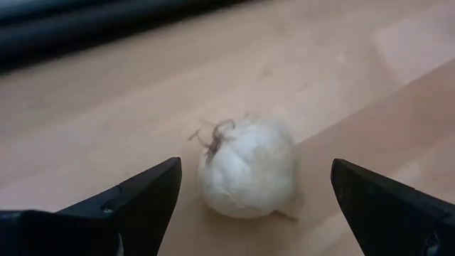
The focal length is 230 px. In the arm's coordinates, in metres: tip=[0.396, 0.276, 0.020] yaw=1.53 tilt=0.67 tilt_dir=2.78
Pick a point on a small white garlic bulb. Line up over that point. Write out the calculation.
Small white garlic bulb: pixel (248, 167)
Spot straight below the gripper: (250, 170)
Offset right in the image ≈ -0.006 m
Offset up in the image ≈ 0.000 m
Image right, in the arm's axes = (cos(yaw), sin(yaw)) = (cos(1.53), sin(1.53)) = (0.041, 0.999)
Image up, in the arm's axes = (-sin(yaw), cos(yaw)) = (-0.999, 0.041)
Move = offset right · image right + offset up · image up = -0.006 · (0.041, 0.999) + 0.000 · (-0.999, 0.041) = (0.000, -0.006) m
Target = tip + move = (0.396, 0.276) + (0.000, -0.006) = (0.396, 0.270) m
Distance to move = √(0.000² + (-0.006)²) = 0.006 m
Already lined up (within 0.02 m)? 0.006 < 0.02, so yes
